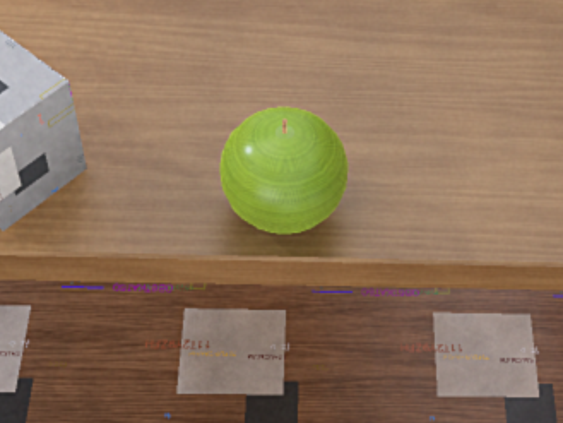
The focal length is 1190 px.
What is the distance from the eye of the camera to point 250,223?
2.307 feet

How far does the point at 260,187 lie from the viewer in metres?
0.677

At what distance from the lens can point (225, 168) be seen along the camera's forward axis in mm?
693

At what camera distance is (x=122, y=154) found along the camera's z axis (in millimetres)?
761

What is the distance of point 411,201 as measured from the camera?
2.429ft

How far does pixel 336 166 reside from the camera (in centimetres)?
68.7

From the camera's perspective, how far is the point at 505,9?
844mm
